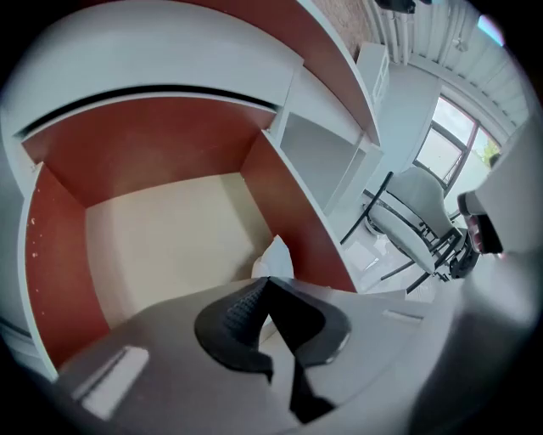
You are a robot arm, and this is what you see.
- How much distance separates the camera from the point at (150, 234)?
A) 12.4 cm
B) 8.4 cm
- A) 12.4 cm
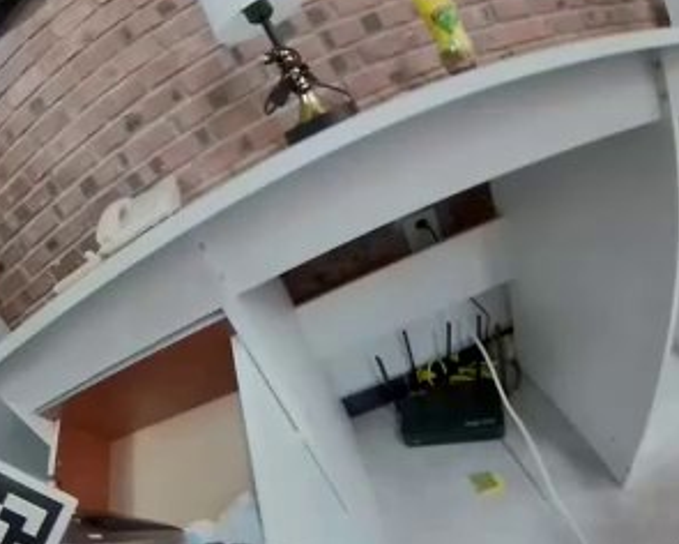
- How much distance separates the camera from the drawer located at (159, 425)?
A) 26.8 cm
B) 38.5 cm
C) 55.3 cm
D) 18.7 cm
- B) 38.5 cm
